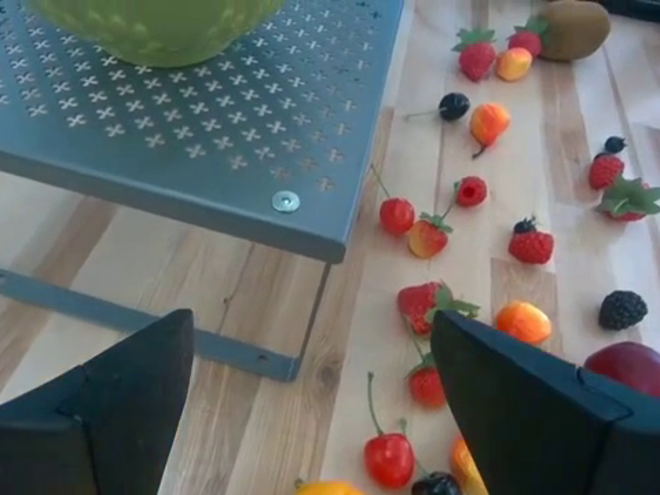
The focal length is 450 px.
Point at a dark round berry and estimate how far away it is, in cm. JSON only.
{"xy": [624, 307], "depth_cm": 28.6}
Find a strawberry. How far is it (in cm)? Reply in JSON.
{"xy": [475, 48], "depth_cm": 44.2}
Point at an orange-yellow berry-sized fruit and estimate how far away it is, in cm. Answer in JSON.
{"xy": [520, 321], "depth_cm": 26.9}
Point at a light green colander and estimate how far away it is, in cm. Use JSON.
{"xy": [160, 33], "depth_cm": 13.9}
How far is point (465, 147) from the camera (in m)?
0.385
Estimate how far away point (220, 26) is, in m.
0.144
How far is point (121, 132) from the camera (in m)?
0.148
